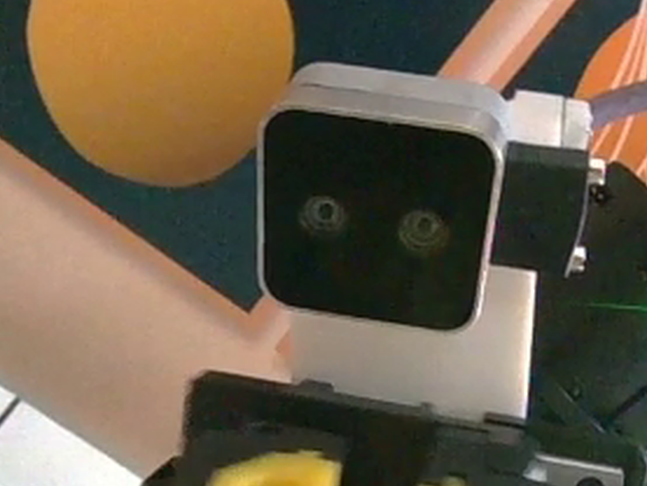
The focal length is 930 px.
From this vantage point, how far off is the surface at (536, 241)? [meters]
roughly 0.167 m
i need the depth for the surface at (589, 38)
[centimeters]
roughly 62.7 cm
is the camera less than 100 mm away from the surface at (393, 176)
no
